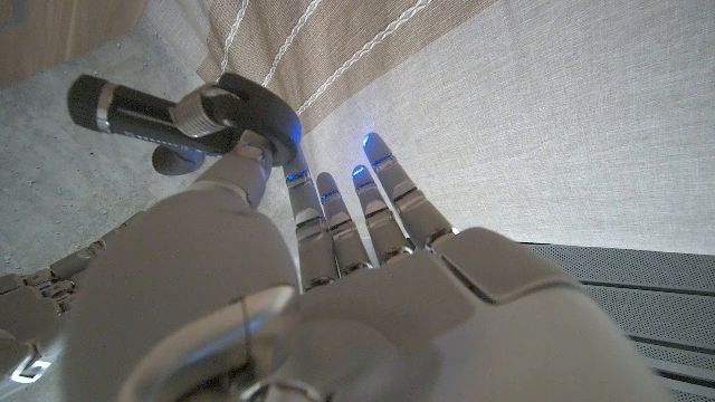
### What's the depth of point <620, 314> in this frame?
35.7 inches

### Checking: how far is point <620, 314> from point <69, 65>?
69.3 inches

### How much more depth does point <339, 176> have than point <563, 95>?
15.9 inches

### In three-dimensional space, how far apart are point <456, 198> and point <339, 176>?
13.4 inches

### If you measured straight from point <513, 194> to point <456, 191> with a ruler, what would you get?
4.5 inches

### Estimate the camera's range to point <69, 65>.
22.0 inches

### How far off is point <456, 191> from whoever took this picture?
23.3 inches

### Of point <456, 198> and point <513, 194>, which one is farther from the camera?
point <456, 198>

